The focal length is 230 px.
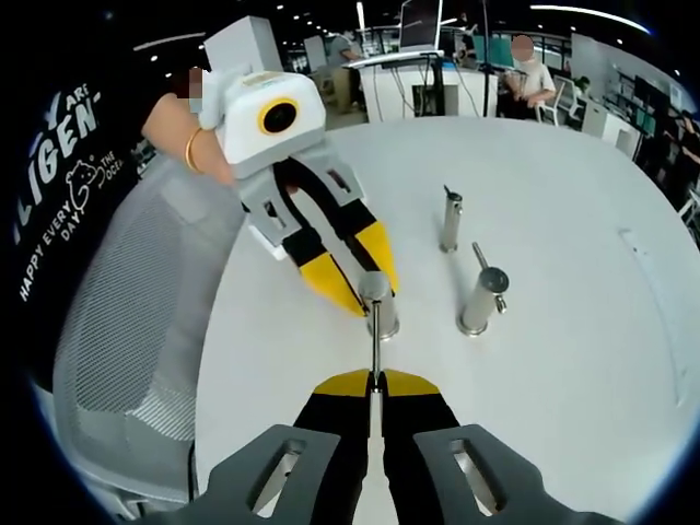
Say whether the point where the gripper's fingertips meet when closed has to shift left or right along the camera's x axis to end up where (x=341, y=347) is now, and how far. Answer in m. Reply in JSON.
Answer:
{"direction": "left", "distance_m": 0.022}

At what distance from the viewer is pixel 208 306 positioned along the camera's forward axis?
0.919 ft

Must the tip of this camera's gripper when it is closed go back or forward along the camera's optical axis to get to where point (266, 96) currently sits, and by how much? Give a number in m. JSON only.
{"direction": "back", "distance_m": 0.030}

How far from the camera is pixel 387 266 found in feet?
0.491

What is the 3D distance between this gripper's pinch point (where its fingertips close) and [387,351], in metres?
0.047

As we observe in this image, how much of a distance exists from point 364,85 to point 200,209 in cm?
179.2

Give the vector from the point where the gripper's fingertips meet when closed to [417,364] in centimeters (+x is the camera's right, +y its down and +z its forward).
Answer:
(3.6, 1.2, 3.4)

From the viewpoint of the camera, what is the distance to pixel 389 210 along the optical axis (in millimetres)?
268

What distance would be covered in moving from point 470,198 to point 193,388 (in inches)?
17.68

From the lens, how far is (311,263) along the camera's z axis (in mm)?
137

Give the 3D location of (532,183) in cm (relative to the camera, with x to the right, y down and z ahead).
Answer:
(25.6, -12.7, 26.7)

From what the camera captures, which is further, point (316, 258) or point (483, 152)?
point (483, 152)

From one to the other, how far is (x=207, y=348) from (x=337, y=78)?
12.023 ft

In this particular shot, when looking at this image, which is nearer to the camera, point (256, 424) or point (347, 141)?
point (256, 424)

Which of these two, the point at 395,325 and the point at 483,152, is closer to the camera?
the point at 395,325

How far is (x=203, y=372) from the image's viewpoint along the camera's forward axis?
17.6 centimetres

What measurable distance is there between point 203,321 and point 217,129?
0.266 metres

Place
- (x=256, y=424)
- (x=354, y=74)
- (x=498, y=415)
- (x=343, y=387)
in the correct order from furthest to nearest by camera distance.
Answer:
1. (x=354, y=74)
2. (x=256, y=424)
3. (x=498, y=415)
4. (x=343, y=387)

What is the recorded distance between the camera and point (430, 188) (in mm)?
284

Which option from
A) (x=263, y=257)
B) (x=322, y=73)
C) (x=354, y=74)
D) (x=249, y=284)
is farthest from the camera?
(x=322, y=73)

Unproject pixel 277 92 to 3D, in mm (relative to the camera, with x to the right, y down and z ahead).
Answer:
(-49, -100, 97)

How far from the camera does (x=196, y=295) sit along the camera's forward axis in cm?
26.7

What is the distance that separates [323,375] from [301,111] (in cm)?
19.0

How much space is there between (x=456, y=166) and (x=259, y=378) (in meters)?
0.368

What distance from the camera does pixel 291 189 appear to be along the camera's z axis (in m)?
0.183

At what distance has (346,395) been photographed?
0.265ft

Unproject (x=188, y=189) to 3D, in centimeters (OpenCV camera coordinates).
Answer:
(-25.9, -11.4, 25.5)
